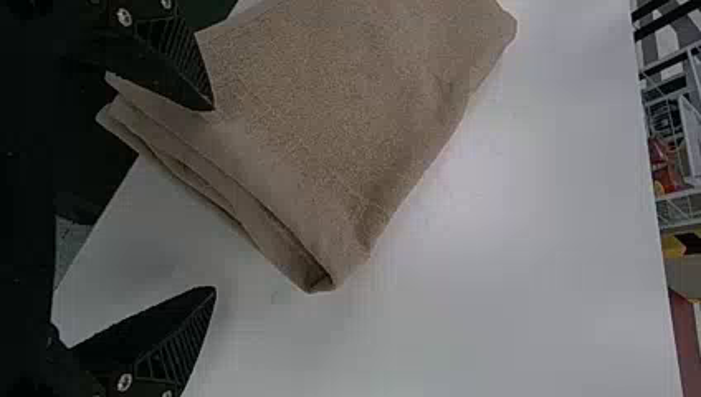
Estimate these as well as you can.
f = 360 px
[request] Where along the depth axis is the towel located at (x=356, y=123), counting from the camera?
1. 0.046 m
2. 0.081 m
3. 0.144 m
4. 0.257 m
[reply] 4. 0.257 m
[request] Camera-to-spot at (x=247, y=47) range?
1. 0.137 m
2. 0.231 m
3. 0.048 m
4. 0.081 m
[reply] 2. 0.231 m
[request] Now determine: the spot at (x=673, y=124) or the spot at (x=553, y=270), which is farther from the camera?
1. the spot at (x=553, y=270)
2. the spot at (x=673, y=124)
[reply] 2. the spot at (x=673, y=124)
[request] Distance from camera: which is greater, the spot at (x=432, y=247) or the spot at (x=88, y=275)?
1. the spot at (x=88, y=275)
2. the spot at (x=432, y=247)
[reply] 2. the spot at (x=432, y=247)
[request] what is distance of the spot at (x=574, y=166) to the camera
1. 0.213 m
2. 0.618 m
3. 0.304 m
4. 0.433 m
[reply] 4. 0.433 m
